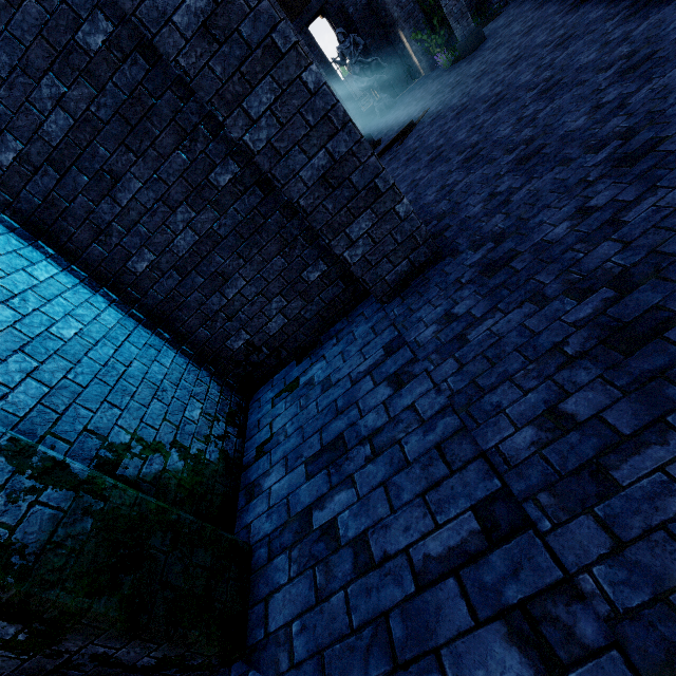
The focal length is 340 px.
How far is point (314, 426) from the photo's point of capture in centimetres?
369

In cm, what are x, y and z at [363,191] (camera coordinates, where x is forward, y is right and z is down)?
(371, 28, -161)

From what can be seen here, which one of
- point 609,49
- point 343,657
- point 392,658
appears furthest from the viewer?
point 609,49

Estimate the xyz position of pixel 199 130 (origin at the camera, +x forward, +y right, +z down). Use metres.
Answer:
(3.64, -1.50, -2.24)

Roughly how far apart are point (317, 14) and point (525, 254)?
20.9 m

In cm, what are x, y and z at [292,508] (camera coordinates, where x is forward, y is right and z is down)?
(310, -42, 156)

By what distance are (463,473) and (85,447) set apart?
2.96 meters

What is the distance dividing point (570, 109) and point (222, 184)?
15.2 feet

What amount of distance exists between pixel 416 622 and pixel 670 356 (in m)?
2.03

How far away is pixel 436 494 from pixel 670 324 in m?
1.73

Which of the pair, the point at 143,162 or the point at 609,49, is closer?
the point at 143,162

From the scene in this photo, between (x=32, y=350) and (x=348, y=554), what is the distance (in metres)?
3.17

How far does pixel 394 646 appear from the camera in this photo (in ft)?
6.08

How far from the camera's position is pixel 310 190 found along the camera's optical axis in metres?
3.62

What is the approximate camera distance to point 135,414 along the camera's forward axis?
134 inches

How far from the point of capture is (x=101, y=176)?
3.70m

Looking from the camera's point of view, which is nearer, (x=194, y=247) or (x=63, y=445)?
(x=63, y=445)

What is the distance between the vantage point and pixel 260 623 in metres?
2.52

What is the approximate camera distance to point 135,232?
4.01 m

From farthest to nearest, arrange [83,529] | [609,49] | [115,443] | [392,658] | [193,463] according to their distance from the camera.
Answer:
1. [609,49]
2. [193,463]
3. [115,443]
4. [83,529]
5. [392,658]

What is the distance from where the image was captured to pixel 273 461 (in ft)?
12.4

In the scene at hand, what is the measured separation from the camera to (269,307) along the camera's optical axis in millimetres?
4699

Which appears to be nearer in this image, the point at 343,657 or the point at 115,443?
the point at 343,657
